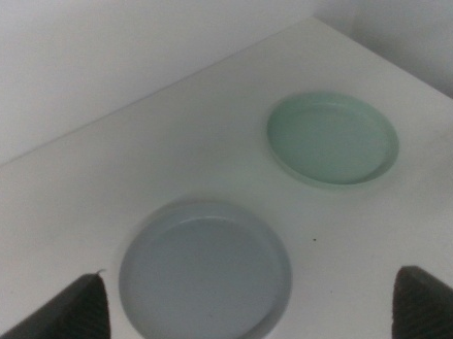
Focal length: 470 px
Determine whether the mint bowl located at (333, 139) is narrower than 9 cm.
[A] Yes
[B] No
[B] No

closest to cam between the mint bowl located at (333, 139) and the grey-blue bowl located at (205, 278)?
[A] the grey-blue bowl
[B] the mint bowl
[A] the grey-blue bowl

